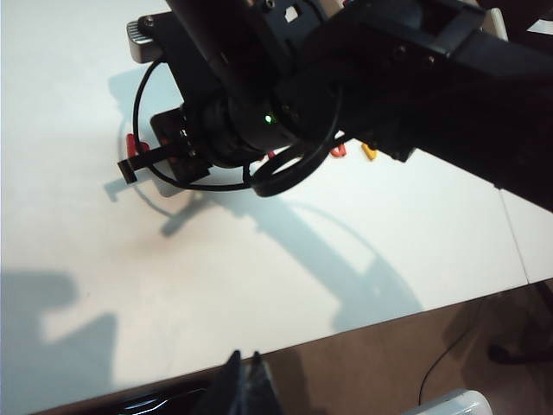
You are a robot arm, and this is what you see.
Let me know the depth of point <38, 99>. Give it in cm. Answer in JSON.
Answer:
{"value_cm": 36.3}
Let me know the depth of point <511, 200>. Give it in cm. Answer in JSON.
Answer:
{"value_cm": 60.2}
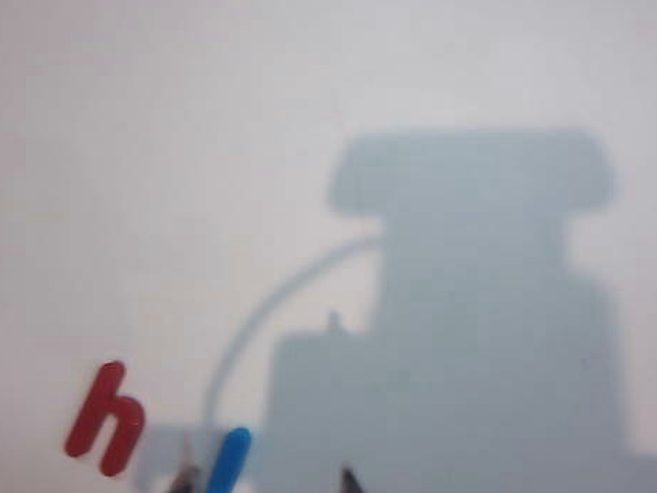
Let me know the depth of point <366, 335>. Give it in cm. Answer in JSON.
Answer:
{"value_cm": 20.1}
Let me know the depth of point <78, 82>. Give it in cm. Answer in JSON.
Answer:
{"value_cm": 23.1}
